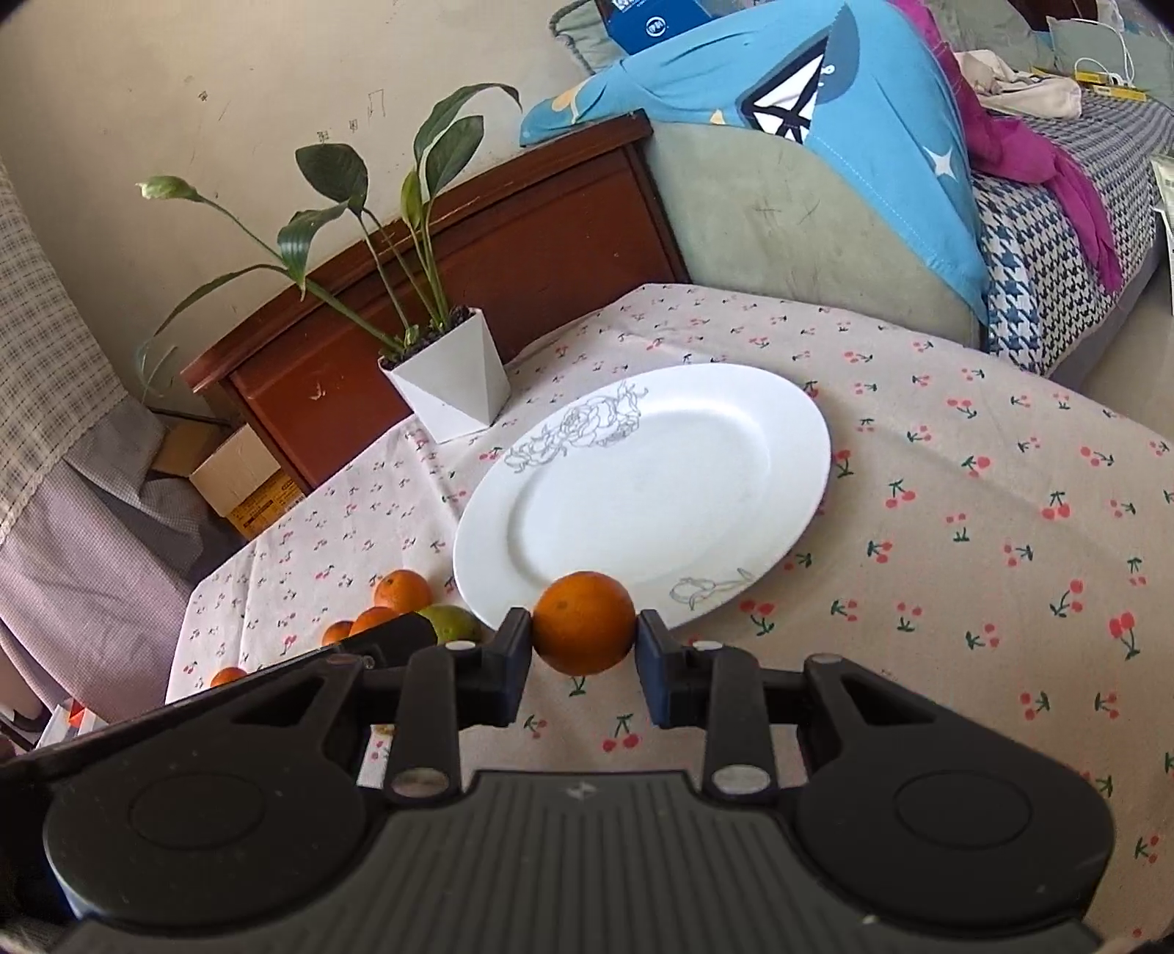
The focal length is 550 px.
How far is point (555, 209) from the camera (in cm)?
46.3
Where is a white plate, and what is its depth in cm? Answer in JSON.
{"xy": [674, 481], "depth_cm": 27.6}
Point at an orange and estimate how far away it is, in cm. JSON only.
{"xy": [585, 617], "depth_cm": 13.5}
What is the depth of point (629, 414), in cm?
33.7
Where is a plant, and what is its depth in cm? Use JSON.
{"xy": [332, 166], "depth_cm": 37.6}
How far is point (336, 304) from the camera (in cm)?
39.5
